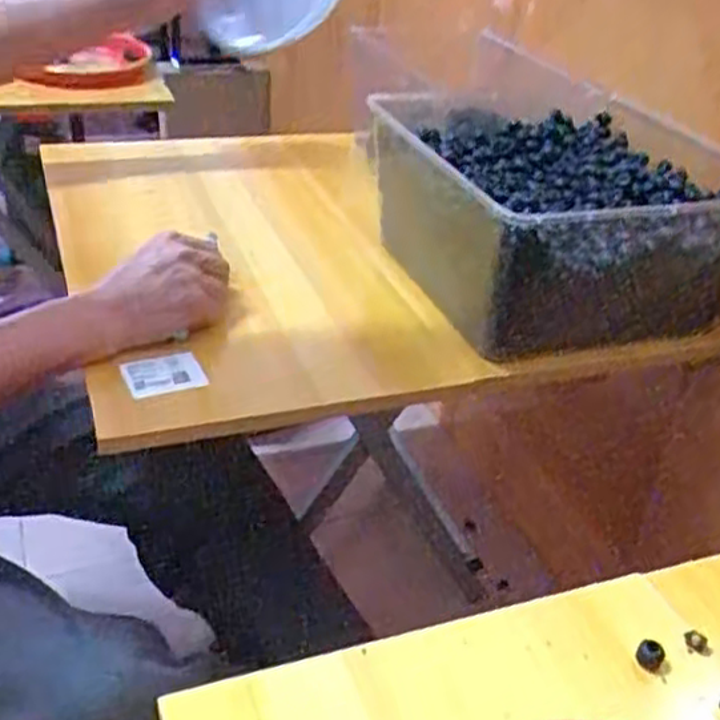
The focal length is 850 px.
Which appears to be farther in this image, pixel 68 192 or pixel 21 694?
pixel 68 192

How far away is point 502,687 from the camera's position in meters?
0.474

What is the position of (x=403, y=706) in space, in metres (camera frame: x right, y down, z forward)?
(0.024, 0.190, 0.467)

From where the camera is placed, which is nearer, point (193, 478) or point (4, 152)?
point (193, 478)

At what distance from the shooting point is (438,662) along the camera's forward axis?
476 mm

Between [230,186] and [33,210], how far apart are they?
0.791 meters

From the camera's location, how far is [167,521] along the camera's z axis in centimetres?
90.0

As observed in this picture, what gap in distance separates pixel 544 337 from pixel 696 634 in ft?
1.039

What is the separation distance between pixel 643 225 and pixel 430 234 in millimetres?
211

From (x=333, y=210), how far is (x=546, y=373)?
1.692 feet

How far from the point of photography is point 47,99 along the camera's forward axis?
1.344 metres

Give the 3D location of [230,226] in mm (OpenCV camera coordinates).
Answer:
(-179, -185, 1191)

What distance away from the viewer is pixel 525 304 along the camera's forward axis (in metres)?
0.729

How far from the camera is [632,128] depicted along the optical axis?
90.6 cm

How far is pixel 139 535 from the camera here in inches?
35.42

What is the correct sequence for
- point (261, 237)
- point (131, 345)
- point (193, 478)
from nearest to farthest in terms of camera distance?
point (131, 345), point (193, 478), point (261, 237)

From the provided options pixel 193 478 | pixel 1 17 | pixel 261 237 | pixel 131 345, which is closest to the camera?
pixel 131 345

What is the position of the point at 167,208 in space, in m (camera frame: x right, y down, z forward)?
(-0.256, -0.201, 1.138)

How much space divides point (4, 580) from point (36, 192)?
121.5 cm

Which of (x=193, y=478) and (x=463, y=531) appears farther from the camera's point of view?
(x=463, y=531)

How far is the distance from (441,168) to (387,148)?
0.358 ft

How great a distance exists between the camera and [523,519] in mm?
1126

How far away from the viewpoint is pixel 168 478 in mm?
870
